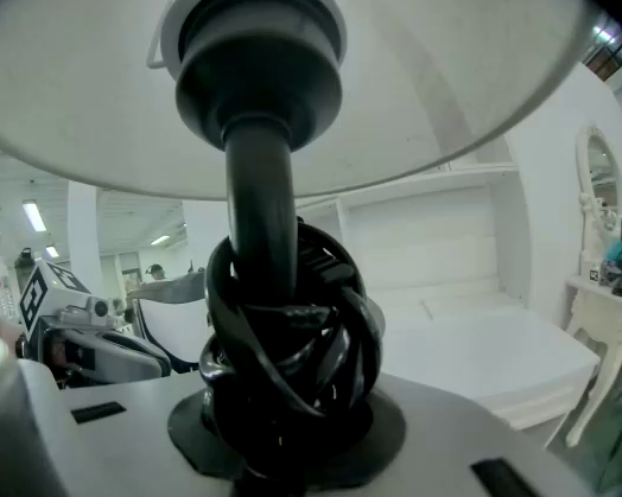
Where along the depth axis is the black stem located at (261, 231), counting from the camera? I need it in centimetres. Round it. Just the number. 7
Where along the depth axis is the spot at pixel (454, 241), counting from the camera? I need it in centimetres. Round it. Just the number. 71
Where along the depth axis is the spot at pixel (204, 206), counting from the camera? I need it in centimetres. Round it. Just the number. 134
